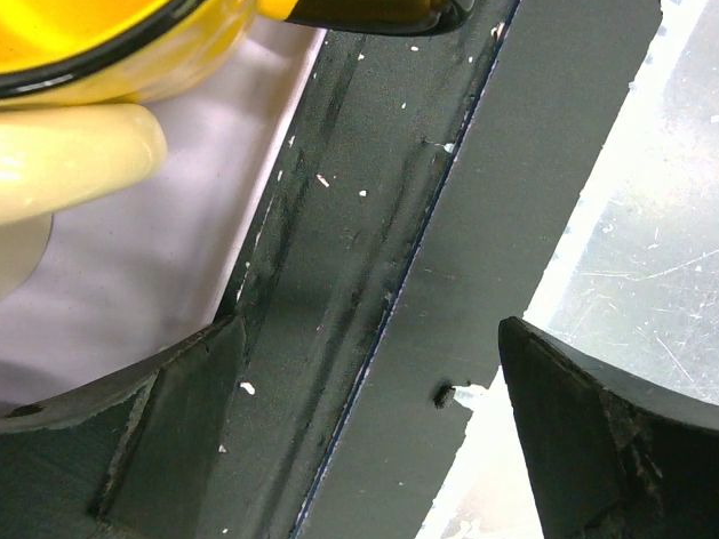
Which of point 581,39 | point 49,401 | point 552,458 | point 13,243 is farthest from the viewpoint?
point 581,39

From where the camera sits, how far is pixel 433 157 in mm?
149

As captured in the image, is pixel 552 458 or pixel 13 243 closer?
pixel 552 458

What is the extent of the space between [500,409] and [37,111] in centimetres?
17.9

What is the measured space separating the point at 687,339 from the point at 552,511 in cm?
13.8

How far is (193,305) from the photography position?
147 millimetres

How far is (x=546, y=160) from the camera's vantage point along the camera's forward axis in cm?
15.7

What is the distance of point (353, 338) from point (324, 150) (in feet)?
0.22

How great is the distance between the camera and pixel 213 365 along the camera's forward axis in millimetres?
126

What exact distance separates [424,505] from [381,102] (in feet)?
0.54

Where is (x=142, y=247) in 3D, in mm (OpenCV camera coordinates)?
(-67, -7, 138)

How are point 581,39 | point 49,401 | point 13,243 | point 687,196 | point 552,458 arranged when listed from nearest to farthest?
point 49,401 < point 552,458 < point 13,243 < point 581,39 < point 687,196

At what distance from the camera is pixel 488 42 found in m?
0.14

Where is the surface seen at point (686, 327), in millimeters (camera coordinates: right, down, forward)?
(145, 26, 194)

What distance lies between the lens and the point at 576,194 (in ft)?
0.54

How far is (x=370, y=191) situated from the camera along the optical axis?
148 mm

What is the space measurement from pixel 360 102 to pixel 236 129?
0.129 ft

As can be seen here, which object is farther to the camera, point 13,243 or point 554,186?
point 554,186

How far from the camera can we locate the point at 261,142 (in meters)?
0.14

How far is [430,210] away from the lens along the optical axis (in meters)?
0.15

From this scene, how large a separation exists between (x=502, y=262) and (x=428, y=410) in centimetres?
6.5

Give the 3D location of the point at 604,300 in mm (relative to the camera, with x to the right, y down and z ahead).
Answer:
(100, 13, 180)
